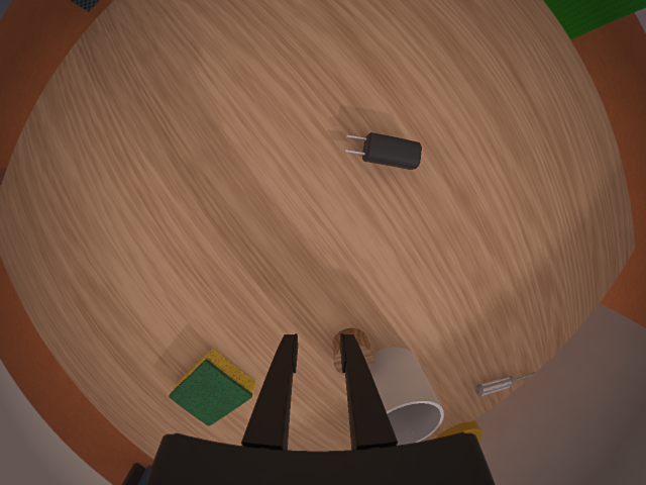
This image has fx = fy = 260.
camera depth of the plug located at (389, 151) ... 195mm
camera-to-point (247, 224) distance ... 234mm
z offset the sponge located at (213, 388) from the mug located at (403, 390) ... 47mm
